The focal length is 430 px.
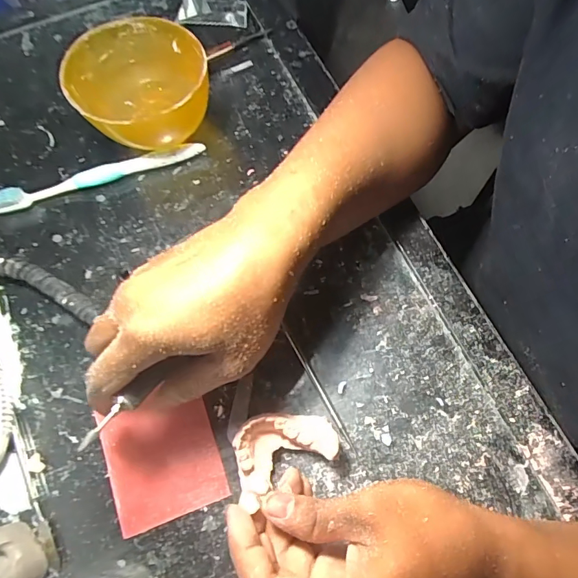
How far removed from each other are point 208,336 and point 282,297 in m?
0.048

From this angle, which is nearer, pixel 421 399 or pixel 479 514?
pixel 479 514

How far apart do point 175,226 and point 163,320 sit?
0.565ft

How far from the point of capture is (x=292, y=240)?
0.858 feet

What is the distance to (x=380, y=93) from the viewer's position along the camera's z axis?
32.7 centimetres

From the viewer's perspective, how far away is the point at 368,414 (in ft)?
1.029

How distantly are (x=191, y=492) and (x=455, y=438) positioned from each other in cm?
19.5

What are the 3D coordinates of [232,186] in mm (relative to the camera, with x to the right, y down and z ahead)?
(-47, -89, 410)

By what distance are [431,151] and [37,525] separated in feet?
1.304

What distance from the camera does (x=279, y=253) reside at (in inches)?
10.14

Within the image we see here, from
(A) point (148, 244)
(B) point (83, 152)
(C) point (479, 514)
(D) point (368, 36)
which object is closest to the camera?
(C) point (479, 514)

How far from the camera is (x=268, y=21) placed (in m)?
0.487

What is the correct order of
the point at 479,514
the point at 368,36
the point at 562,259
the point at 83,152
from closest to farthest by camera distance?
the point at 479,514 → the point at 562,259 → the point at 83,152 → the point at 368,36

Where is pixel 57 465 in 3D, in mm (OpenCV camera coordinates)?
(-165, 129, 328)

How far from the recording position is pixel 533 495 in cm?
27.6

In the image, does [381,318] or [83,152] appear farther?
[83,152]

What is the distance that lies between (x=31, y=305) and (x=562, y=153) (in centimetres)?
40.3

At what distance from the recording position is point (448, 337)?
331mm

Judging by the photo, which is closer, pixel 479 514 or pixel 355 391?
pixel 479 514

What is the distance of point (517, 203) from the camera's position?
304 mm

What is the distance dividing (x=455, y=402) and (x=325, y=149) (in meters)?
0.205

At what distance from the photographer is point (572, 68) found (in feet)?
0.778

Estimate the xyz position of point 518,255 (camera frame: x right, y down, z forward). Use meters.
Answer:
(0.176, -0.025, 0.315)
